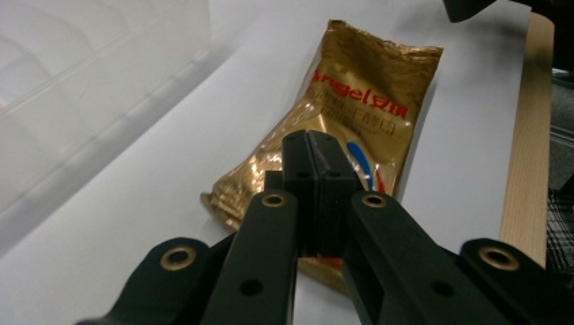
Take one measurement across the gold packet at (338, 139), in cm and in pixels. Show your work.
Real size ≈ 6.9 cm
Edge pixels: (293, 107), (397, 183)
Apparent size = √((397 - 293)² + (183 - 107)²) = 129 px
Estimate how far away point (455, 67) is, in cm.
25.3
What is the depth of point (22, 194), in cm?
16.4
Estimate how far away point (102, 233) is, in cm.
15.5
